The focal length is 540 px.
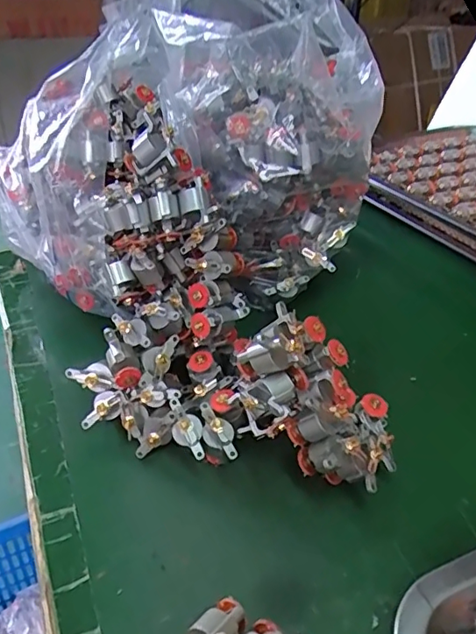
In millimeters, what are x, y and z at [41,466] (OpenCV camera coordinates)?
(-107, 81, 291)

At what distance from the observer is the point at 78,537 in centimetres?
26.0

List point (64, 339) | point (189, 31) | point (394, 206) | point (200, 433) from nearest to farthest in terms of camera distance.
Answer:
point (200, 433)
point (189, 31)
point (64, 339)
point (394, 206)

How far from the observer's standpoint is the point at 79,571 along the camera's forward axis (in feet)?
0.80

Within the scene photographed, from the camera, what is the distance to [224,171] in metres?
0.39

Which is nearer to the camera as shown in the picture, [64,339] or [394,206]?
[64,339]

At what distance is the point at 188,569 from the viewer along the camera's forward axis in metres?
0.25

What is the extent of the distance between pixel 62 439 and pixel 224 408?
9.6 centimetres

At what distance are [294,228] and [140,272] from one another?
124mm

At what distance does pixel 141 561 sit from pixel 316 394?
11.5 cm

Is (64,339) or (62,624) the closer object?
(62,624)

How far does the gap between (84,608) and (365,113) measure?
0.31 m

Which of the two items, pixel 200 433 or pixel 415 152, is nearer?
pixel 200 433

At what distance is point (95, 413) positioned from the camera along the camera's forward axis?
30.4cm

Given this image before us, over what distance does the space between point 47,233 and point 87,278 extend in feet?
0.23

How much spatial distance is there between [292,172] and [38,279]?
0.25 meters

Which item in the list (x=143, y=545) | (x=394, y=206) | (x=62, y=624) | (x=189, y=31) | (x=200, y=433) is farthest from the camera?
(x=394, y=206)

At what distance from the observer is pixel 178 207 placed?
298 mm

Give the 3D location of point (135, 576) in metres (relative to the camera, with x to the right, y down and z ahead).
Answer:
(-0.046, 0.117, 0.245)

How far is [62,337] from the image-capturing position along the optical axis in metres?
0.39

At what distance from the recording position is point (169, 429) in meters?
0.29

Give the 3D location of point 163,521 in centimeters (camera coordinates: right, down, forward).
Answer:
(-3.7, 10.1, 26.7)

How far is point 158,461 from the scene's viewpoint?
299 mm
